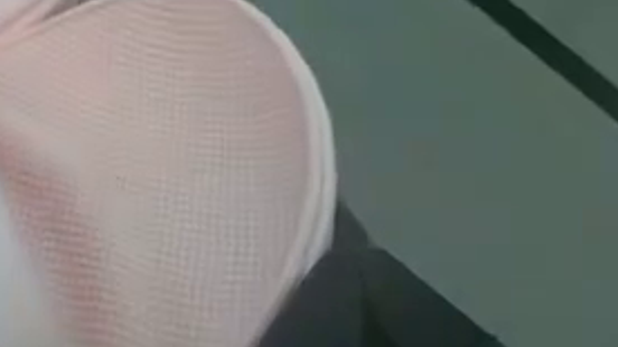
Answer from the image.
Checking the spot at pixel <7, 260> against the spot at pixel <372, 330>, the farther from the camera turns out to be the spot at pixel <7, 260>.
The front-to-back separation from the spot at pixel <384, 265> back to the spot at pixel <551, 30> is 26 inches.
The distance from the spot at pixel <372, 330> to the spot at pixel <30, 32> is 4 inches.
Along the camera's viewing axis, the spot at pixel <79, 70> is 6 inches out.
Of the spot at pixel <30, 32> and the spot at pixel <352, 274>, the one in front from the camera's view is the spot at pixel <352, 274>.
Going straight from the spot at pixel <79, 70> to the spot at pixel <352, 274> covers 3 inches.
